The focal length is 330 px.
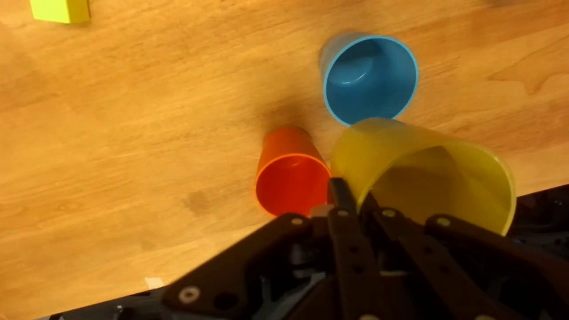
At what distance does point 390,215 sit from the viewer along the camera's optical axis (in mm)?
127

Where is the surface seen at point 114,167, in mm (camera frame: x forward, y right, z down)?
(375, -197, 6)

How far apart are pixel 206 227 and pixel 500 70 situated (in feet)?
1.283

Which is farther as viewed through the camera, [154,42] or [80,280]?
[80,280]

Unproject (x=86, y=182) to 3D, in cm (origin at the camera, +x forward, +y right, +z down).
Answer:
(38.2, -23.4, 2.4)

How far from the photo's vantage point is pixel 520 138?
39.5 centimetres

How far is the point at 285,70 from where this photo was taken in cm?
33.1

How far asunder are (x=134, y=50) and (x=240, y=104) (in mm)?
111

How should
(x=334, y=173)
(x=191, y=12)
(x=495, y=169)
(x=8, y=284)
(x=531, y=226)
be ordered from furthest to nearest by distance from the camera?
(x=531, y=226) > (x=8, y=284) > (x=191, y=12) > (x=334, y=173) > (x=495, y=169)

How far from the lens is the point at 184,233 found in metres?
0.434

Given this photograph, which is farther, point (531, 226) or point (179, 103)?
point (531, 226)

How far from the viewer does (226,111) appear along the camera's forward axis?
350 mm

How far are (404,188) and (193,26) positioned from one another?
0.237 m

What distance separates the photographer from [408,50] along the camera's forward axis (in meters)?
0.243

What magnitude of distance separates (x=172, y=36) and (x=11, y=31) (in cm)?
14.2

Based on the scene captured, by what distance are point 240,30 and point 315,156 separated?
0.456 feet

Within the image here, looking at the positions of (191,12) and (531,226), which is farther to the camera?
(531,226)

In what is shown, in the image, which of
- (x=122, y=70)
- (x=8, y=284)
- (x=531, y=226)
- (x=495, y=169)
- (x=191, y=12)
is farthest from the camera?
(x=531, y=226)

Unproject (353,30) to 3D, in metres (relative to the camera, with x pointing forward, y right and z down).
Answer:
(0.315, 0.065, -0.128)

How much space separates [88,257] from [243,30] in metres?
0.367

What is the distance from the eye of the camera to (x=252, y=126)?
14.19 inches

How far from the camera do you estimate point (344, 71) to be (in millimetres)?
329

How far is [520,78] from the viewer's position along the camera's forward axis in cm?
35.4
